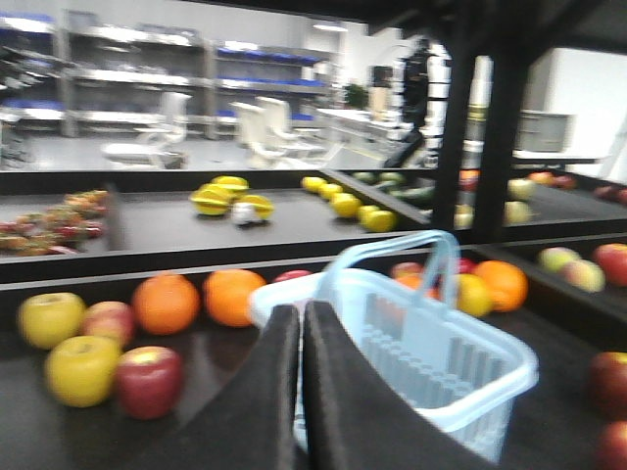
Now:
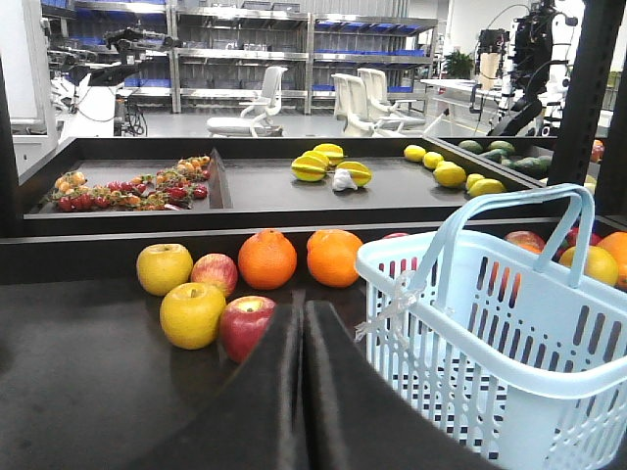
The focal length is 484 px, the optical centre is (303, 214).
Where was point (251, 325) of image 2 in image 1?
[147, 378]
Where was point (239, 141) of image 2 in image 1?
[136, 174]
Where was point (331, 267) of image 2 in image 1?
[231, 308]
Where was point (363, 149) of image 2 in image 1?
[264, 181]
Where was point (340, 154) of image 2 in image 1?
[242, 186]
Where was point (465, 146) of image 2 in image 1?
[359, 177]
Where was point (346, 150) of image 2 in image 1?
[248, 182]
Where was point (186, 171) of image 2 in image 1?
[80, 208]
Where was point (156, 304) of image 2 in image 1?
[43, 360]
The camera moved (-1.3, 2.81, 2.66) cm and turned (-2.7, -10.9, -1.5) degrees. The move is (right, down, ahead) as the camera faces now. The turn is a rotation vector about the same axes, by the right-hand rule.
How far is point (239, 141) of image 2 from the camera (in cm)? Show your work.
Match in image 1: (136, 174)
Lens distortion: small
With the camera's turn undone = (136, 174) rotated by (2.7, 10.9, 1.5) degrees = (235, 150)
Disparity in y = 150 − 141 = 9 px, too small to triangulate
Depth ≈ 156.8 cm
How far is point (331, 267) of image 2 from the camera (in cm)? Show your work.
Match in image 1: (231, 308)
Lens distortion: small
With the camera's turn undone = (231, 308) rotated by (2.7, 10.9, 1.5) degrees = (322, 283)
Disparity in y = 283 − 267 = 16 px
Pixels from centre = 283 − 214 = 69 px
Depth = (focal length × move down − pixels from centre × move ahead) / disparity = (484 × 2.81 − 69 × 2.66) / 16 = (1360.04 − 183.54) / 16 = 1176.5 / 16 = 73.5 cm
